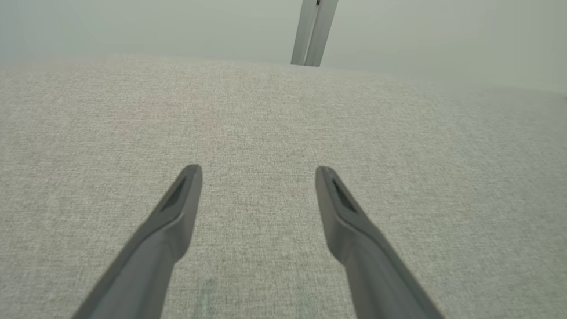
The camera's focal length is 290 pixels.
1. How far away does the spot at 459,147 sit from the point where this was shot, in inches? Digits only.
11.0
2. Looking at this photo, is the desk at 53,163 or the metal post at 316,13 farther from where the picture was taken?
metal post
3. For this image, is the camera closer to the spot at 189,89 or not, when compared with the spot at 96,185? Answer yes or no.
no
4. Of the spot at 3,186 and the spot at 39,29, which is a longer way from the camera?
spot at 39,29
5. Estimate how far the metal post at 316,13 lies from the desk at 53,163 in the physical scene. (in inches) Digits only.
24.2
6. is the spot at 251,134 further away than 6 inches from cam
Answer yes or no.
yes
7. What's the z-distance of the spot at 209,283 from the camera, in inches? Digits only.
5.6
